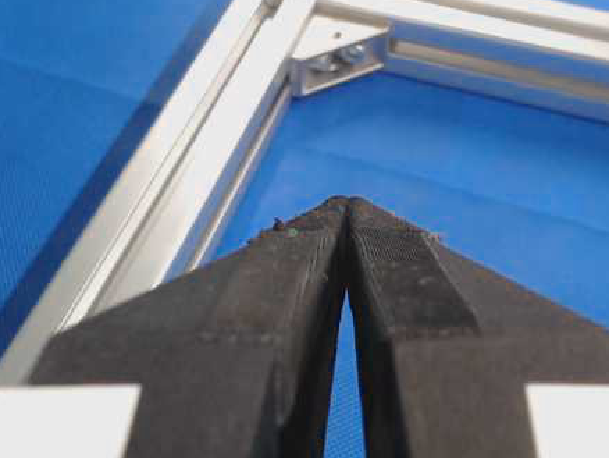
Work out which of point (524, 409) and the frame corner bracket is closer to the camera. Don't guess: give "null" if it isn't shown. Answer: Point (524, 409).
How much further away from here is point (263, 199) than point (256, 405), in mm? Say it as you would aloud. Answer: Two hundred thirty-five millimetres.
